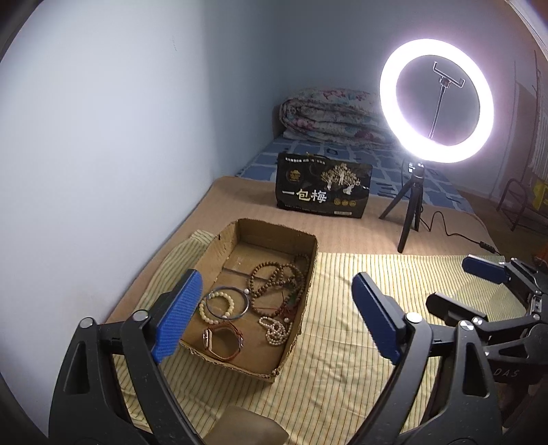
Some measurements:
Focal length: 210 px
Any idea how far the watch at pixel (223, 341) is from the folded quilt at pixel (329, 113)?
1: 53 cm
2: 243 cm
3: 113 cm
Answer: 3
Roughly how far is the black bag at pixel (324, 195) from point (130, 146) in the actual scene?
1: 29 cm
2: 45 cm
3: 18 cm
Answer: 2
Depth-wise, how much farther is the black bag at pixel (324, 195) than point (130, 146)?
1: 101 cm
2: 58 cm
3: 34 cm
4: 20 cm
Answer: 4
the depth at the striped cloth at pixel (337, 319)?
1: 30 cm
2: 48 cm
3: 126 cm
4: 78 cm
Answer: 1
How much is the distance from the striped cloth at pixel (337, 319) to the tan bed at pixel (343, 233)?
1: 11 cm
2: 23 cm
Answer: 2
Compute the depth of the folded quilt at pixel (329, 113) in camera coordinates.
1: 103 cm
2: 24 cm
3: 50 cm
Answer: 1
Point (448, 174) is how far from the camera?
1: 53 cm
2: 32 cm
3: 88 cm
Answer: 3
Could you estimate how far the cardboard box at pixel (274, 236) is from the camera?
1: 305 cm
2: 80 cm
3: 156 cm
4: 41 cm
Answer: 4
